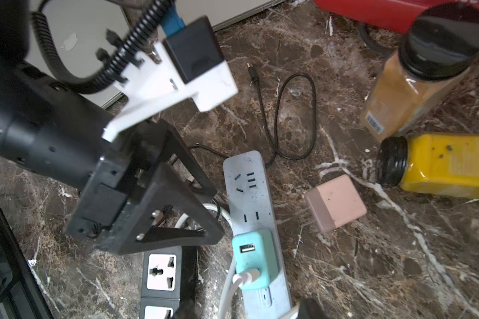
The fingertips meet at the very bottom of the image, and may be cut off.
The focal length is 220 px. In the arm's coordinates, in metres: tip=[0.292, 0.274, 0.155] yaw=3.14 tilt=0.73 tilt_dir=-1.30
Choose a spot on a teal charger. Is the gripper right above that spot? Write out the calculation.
Teal charger: pixel (254, 260)
Spot straight below the gripper: (270, 283)
Gap right in the image ≈ -0.012 m
Gap up in the image ≈ 0.016 m
Image right, in the arm's axes = (cos(yaw), sin(yaw)) = (cos(3.14), sin(3.14)) = (-1.000, 0.002)
Image up, in the arm's axes = (-sin(yaw), cos(yaw)) = (-0.002, -1.000)
Move = gap right × image right + gap up × image up = -0.012 × (-1.000, 0.002) + 0.016 × (-0.002, -1.000) = (0.012, -0.016) m
New position = tip + move = (0.292, 0.274) + (0.012, -0.016) = (0.304, 0.258) m
Distance to move = √(0.012² + (-0.016)²) = 0.02000 m
Lined up (within 0.02 m)? 0.02000 ≥ 0.02, so no
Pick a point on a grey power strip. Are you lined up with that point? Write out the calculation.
Grey power strip: pixel (248, 183)
Spot straight below the gripper: (270, 283)
Gap right in the image ≈ -0.028 m
Gap up in the image ≈ 0.084 m
Image right, in the arm's axes = (cos(yaw), sin(yaw)) = (cos(3.14), sin(3.14)) = (-1.000, 0.002)
Image up, in the arm's axes = (-sin(yaw), cos(yaw)) = (-0.002, -1.000)
Move = gap right × image right + gap up × image up = -0.028 × (-1.000, 0.002) + 0.084 × (-0.002, -1.000) = (0.028, -0.084) m
New position = tip + move = (0.292, 0.274) + (0.028, -0.084) = (0.320, 0.190) m
Distance to move = √(0.028² + (-0.084)²) = 0.089 m
Lined up (within 0.02 m)? 0.089 ≥ 0.02, so no
